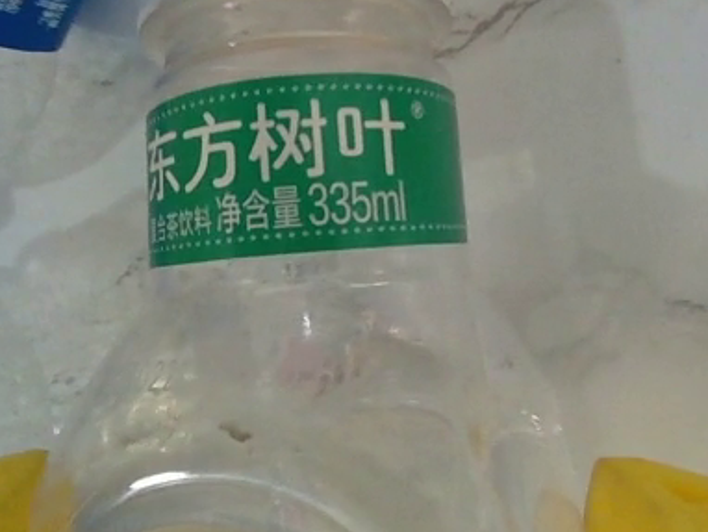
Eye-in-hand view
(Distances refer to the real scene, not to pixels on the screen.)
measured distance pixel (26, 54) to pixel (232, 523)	86 millimeters
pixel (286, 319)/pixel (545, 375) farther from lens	pixel (545, 375)
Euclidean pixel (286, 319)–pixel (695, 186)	66 millimeters
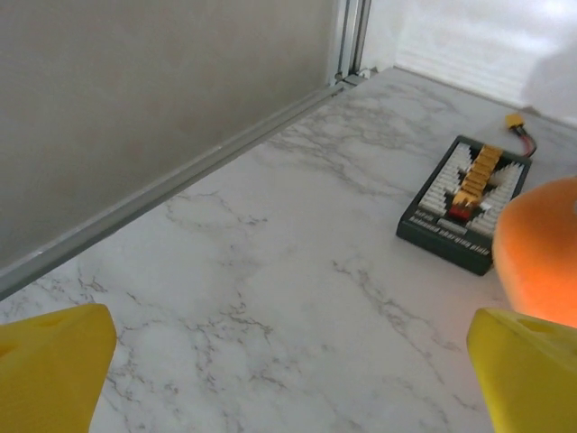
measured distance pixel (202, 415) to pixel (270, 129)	296 millimeters
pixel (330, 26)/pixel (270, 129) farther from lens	pixel (330, 26)
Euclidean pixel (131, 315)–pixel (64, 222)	147 millimeters
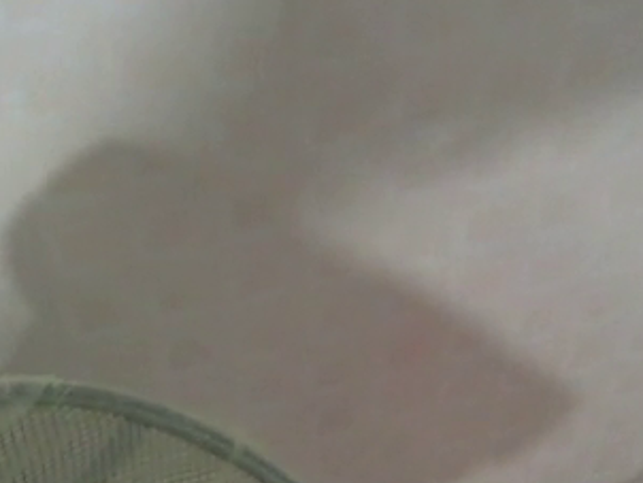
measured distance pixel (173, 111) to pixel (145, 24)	47 millimeters
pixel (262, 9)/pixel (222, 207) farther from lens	pixel (222, 207)
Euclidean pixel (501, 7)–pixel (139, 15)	181 millimeters
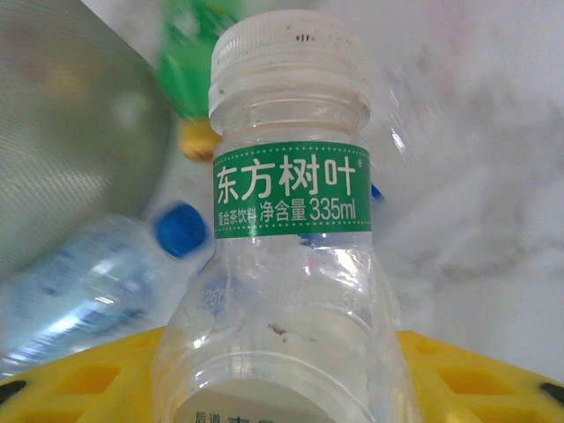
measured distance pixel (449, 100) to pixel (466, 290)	106 millimeters
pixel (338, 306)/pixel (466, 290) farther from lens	pixel (466, 290)
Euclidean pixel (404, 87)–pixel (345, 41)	145 millimeters
